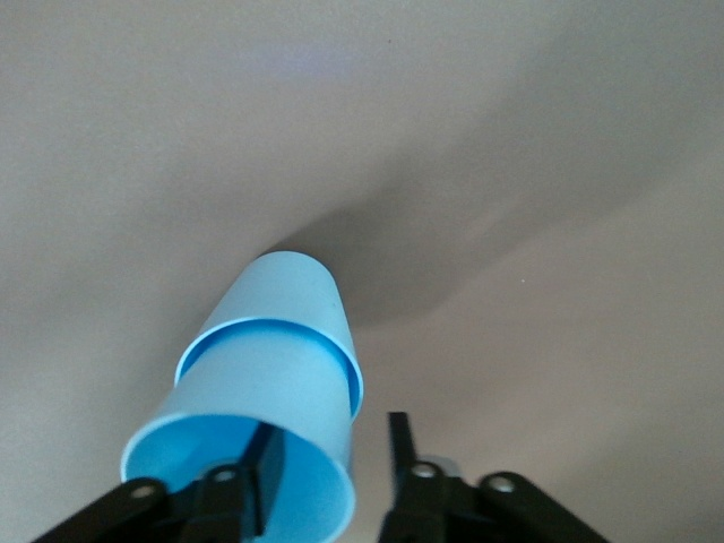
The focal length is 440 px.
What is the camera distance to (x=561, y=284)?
258mm

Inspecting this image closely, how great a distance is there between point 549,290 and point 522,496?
0.581ft

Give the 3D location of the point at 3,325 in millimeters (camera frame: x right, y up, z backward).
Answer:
(-200, -29, -240)

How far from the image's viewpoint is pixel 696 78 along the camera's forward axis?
0.687 ft

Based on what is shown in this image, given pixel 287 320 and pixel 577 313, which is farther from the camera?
pixel 577 313

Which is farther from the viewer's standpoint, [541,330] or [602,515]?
[602,515]

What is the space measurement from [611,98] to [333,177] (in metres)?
0.141

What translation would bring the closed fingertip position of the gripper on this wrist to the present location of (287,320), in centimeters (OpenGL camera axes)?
(-1.7, 4.3, 0.5)

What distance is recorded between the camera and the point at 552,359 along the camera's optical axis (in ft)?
0.930

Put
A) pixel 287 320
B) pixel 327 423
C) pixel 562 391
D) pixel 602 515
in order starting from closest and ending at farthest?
1. pixel 327 423
2. pixel 287 320
3. pixel 562 391
4. pixel 602 515

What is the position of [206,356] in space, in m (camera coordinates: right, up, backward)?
(-0.051, -0.027, -0.142)

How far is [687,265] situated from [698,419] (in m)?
0.134

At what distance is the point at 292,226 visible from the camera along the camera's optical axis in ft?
0.751

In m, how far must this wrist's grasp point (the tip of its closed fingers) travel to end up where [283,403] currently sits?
0.053

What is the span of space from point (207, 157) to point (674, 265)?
0.268 metres

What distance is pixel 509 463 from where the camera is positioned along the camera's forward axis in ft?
1.066

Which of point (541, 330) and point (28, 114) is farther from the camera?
point (541, 330)

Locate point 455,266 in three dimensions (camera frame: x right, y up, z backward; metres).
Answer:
(0.051, 0.004, -0.247)

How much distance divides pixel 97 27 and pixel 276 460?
19.1 centimetres

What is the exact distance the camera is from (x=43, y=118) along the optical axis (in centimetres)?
19.7

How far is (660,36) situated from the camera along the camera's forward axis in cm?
20.0

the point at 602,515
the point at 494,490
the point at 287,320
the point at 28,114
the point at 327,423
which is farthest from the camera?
the point at 602,515

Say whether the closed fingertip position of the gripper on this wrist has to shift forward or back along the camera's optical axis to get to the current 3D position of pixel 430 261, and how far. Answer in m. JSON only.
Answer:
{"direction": "forward", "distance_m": 0.081}

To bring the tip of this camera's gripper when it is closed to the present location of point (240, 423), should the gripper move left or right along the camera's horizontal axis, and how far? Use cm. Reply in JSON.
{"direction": "left", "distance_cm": 3.5}

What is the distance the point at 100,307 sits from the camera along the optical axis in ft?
0.785

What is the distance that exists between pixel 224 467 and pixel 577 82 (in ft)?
0.719

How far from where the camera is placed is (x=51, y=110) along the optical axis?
7.72 inches
